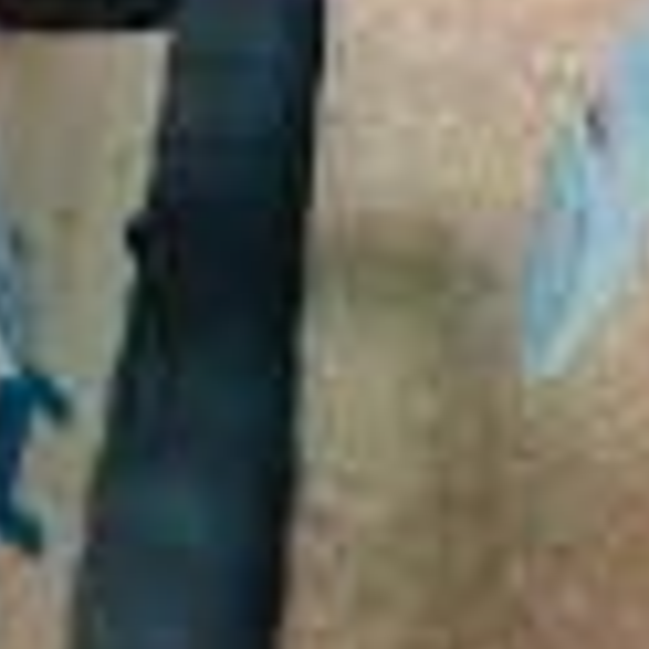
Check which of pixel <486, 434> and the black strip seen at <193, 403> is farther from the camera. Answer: pixel <486, 434>
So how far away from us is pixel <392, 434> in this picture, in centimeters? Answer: 32.1 cm
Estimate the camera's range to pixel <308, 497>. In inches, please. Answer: 12.4 in
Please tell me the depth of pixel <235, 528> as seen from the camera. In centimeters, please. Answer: 15.4 cm
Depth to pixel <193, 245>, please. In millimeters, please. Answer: 176 mm
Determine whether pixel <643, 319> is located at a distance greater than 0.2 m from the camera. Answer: yes
